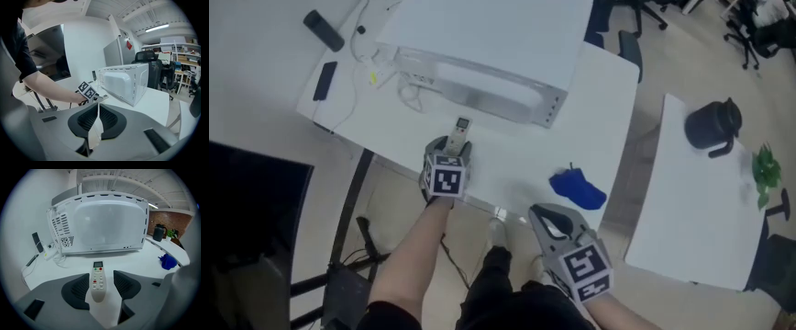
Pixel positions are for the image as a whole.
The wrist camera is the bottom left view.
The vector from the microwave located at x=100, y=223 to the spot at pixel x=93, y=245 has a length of 3.6 inches.
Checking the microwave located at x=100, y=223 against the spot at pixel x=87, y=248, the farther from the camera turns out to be the spot at pixel x=87, y=248.
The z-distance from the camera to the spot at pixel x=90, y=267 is 6.7 inches.
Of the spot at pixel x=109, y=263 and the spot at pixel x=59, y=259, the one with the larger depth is the spot at pixel x=59, y=259.
